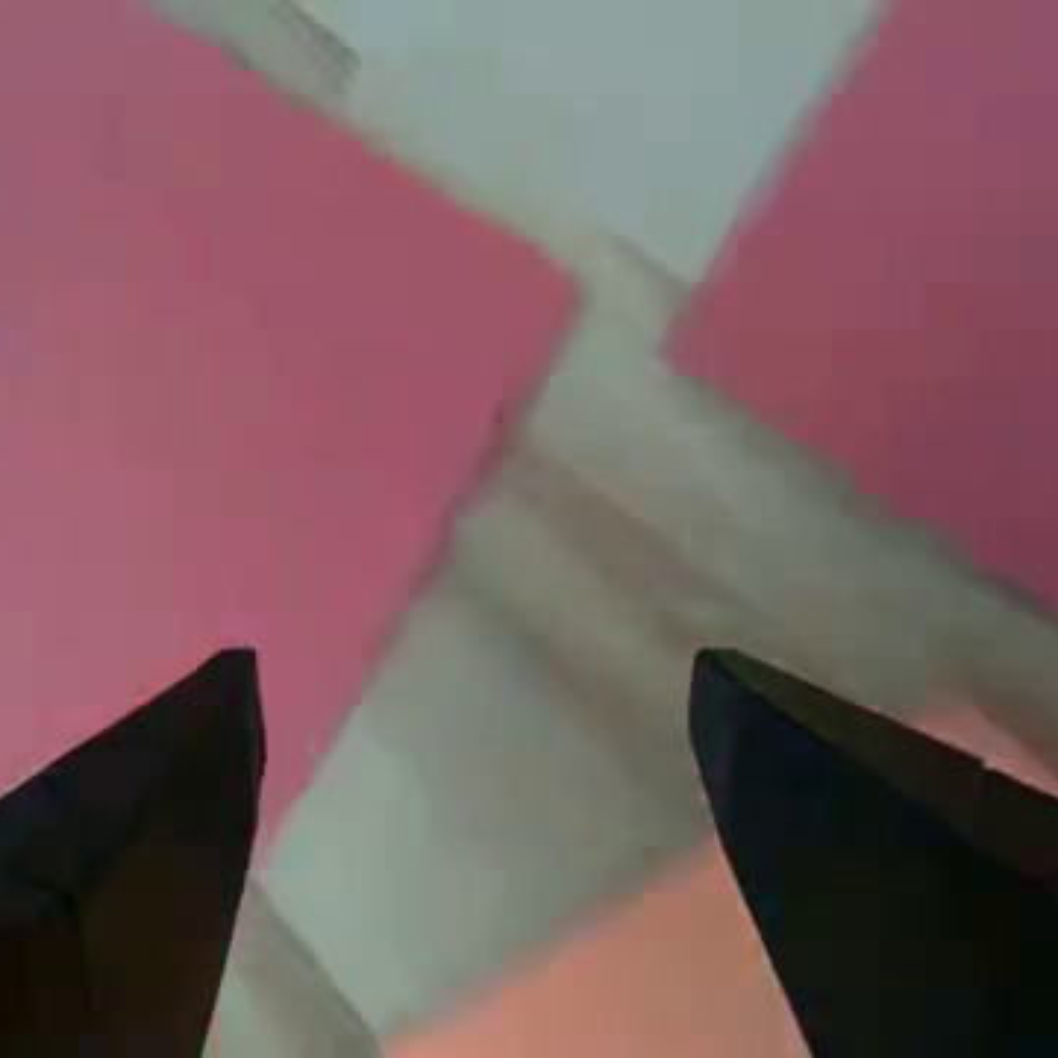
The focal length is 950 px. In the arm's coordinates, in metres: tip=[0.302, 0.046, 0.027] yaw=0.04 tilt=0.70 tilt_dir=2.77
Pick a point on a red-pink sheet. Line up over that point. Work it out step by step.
Red-pink sheet: pixel (92, 357)
Where the gripper would land: (612, 653)
Offset right in the image ≈ -0.111 m
Offset up in the image ≈ 0.046 m
Image right, in the arm's axes = (cos(yaw), sin(yaw)) = (cos(0.04), sin(0.04)) = (0.999, 0.040)
Image up, in the arm's axes = (-sin(yaw), cos(yaw)) = (-0.040, 0.999)
Move = offset right · image right + offset up · image up = -0.111 · (0.999, 0.040) + 0.046 · (-0.040, 0.999) = (-0.113, 0.042) m
New position = tip + move = (0.302, 0.046) + (-0.113, 0.042) = (0.189, 0.088) m
Distance to move = √((-0.113)² + 0.042²) = 0.121 m
Lined up already (within 0.02 m)? 0.121 ≥ 0.02, so no
